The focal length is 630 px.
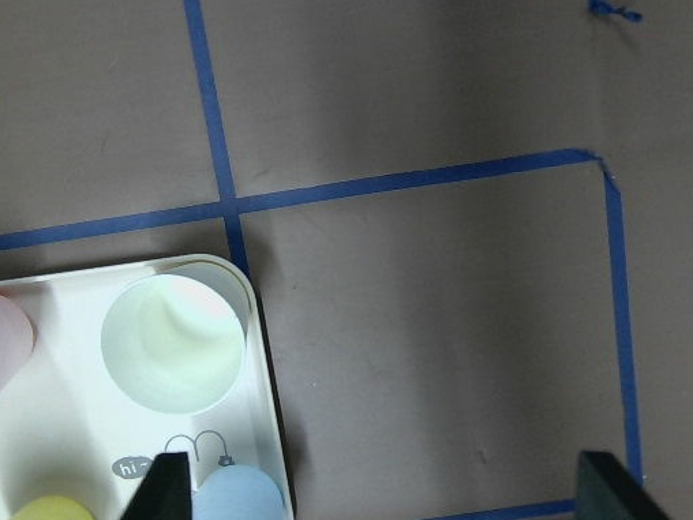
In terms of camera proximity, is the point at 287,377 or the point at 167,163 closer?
the point at 167,163

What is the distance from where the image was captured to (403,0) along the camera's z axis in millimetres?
372

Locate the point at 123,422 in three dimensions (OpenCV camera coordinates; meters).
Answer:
(-0.149, 0.108, 0.424)

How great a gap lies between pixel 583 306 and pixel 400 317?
0.388 feet

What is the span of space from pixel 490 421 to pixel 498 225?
0.434 feet

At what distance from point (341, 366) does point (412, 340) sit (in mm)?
50

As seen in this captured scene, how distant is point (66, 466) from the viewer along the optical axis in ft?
1.407

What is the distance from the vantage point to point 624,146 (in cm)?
39.1

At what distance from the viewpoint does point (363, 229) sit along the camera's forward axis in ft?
1.315

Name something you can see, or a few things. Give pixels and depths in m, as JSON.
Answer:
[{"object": "pale green cup", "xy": [171, 341], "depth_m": 0.404}]

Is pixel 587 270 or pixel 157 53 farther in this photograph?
pixel 587 270

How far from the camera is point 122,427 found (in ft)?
1.394

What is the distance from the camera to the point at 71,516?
409 millimetres

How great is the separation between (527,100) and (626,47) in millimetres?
67

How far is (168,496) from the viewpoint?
0.128 meters

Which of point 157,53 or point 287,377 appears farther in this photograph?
point 287,377

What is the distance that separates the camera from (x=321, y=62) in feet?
1.242

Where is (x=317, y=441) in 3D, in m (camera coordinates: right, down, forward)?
(-0.020, 0.122, 0.431)
